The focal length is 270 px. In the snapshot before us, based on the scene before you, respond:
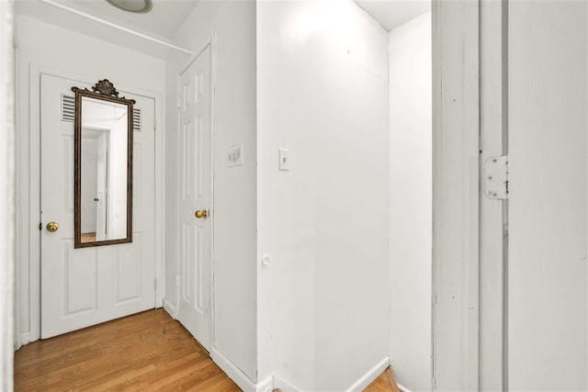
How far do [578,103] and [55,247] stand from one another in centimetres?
293

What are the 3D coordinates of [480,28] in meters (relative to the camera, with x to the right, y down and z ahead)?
(0.37, -0.34, 0.54)

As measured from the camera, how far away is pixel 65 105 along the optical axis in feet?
7.12

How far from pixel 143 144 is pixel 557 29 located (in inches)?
111

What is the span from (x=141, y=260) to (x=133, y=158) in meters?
0.95

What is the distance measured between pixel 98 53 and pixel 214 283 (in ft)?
7.23

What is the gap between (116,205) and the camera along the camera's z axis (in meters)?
2.40

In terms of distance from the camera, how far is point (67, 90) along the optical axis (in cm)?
218

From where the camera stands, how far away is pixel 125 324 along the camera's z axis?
7.55 ft

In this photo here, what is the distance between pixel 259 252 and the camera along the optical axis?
4.73 ft

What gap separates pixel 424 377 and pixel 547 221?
86.1 inches

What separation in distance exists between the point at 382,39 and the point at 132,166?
2448 millimetres

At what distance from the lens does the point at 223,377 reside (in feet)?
5.41

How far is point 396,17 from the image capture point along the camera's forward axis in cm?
216

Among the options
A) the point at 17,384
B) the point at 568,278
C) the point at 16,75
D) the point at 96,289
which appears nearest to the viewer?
the point at 568,278

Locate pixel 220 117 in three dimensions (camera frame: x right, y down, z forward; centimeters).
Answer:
(-47, -51, 176)

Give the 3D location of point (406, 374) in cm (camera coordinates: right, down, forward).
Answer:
(90, 143, 218)

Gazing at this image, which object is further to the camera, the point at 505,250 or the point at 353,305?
the point at 353,305

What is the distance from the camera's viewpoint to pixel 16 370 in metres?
1.70

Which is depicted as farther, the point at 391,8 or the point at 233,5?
the point at 391,8

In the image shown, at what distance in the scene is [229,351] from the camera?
1667 mm

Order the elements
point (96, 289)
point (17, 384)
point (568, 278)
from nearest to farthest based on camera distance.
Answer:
1. point (568, 278)
2. point (17, 384)
3. point (96, 289)

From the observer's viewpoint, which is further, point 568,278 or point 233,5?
point 233,5
